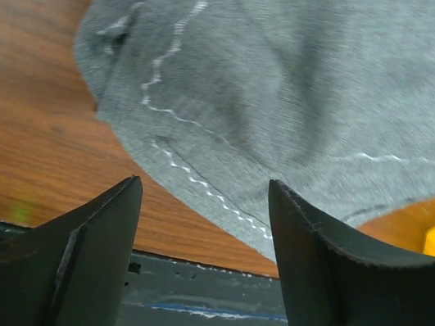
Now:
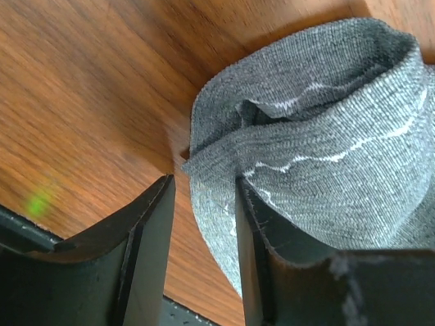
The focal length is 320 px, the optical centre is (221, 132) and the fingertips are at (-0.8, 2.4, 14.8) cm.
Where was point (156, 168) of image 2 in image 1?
[82, 129]
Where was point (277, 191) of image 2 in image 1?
[170, 103]
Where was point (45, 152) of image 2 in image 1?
out of view
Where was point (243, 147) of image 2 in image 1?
[127, 79]
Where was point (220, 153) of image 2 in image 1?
[115, 91]
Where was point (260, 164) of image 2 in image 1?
[144, 85]
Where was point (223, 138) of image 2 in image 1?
[110, 78]
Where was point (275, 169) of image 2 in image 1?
[154, 82]
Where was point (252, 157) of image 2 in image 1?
[137, 83]
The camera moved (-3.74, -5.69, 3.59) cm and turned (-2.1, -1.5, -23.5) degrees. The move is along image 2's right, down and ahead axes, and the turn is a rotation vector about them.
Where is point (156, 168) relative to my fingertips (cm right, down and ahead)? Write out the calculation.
Match in image 1: (82, 129)
Lens distortion: small
Corrected for the turn = (82, 129) rotated by (2.1, 1.5, 23.5) degrees = (106, 65)
Shift in y = 65 − 168 = -103 px
Pixels from centre = 65 − 132 = -67 px
Depth = (focal length × move down − pixels from centre × move ahead) ÷ shift = (320 × (-5.69) − (-67) × 3.59) ÷ (-103) = (-1820.8 − (-240.53)) ÷ (-103) = -1580.27 ÷ (-103) = 15.3 cm
Right of the camera = (x − centre x) × depth ÷ focal length = (156 − 221) × 15.3 ÷ 320 = -3.1 cm
Down from the camera = (y − centre y) × depth ÷ focal length = (168 − 132) × 15.3 ÷ 320 = 1.7 cm
Offset = (right, down, depth) − fingertips = (-3.1, 1.7, 15.3) − (-0.8, 2.4, 14.8) = (-2.3, -0.7, 0.5) cm
Is that point where the fingertips would close? maybe
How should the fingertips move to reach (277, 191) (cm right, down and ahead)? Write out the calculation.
Match in image 1: (170, 103)
Lens distortion: small
Corrected for the turn = (170, 103) rotated by (2.1, 1.5, 23.5) degrees = (196, 75)
Shift in y = 75 − 191 = -116 px
Pixels from centre = 75 − 132 = -57 px
Depth = (focal length × move down − pixels from centre × move ahead) ÷ shift = (320 × (-5.69) − (-57) × 3.59) ÷ (-116) = (-1820.8 − (-204.63)) ÷ (-116) = -1616.17 ÷ (-116) = 13.9 cm
Right of the camera = (x − centre x) × depth ÷ focal length = (277 − 221) × 13.9 ÷ 320 = 2.4 cm
Down from the camera = (y − centre y) × depth ÷ focal length = (191 − 132) × 13.9 ÷ 320 = 2.6 cm
Offset = (right, down, depth) − fingertips = (2.4, 2.6, 13.9) − (-0.8, 2.4, 14.8) = (3.2, 0.2, -0.9) cm
Is that point where the fingertips would close? maybe
